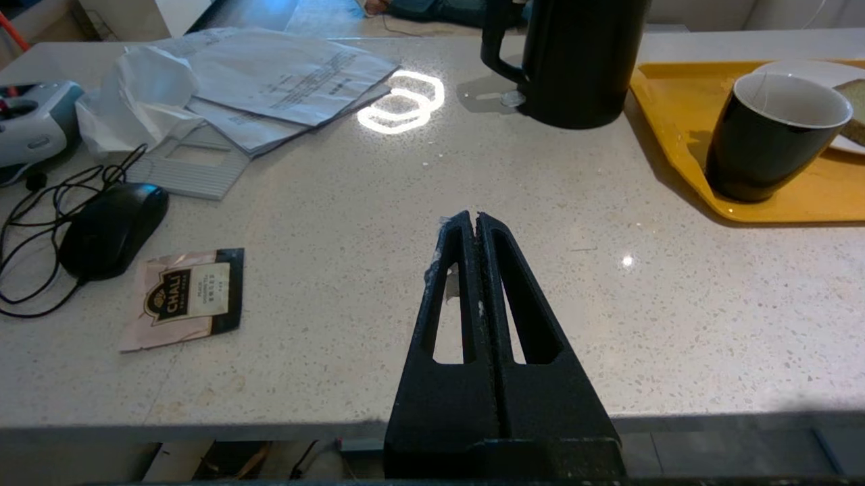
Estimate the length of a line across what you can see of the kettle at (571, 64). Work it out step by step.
Physical span ≈ 16.5 cm
Endpoints: (486, 64), (634, 64)
Span in pixels = 634 − 486 = 148 px
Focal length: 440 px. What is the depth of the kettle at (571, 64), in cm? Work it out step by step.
Depth = focal length × physical span / span in pixels = 440 × 16.5 / 148 = 49.1 cm
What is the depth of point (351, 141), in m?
0.511
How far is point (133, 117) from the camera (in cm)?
49.8
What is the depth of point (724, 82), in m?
0.581
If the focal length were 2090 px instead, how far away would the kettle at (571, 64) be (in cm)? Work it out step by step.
Depth = focal length × physical span / span in pixels = 2090 × 16.5 / 148 = 233.0 cm
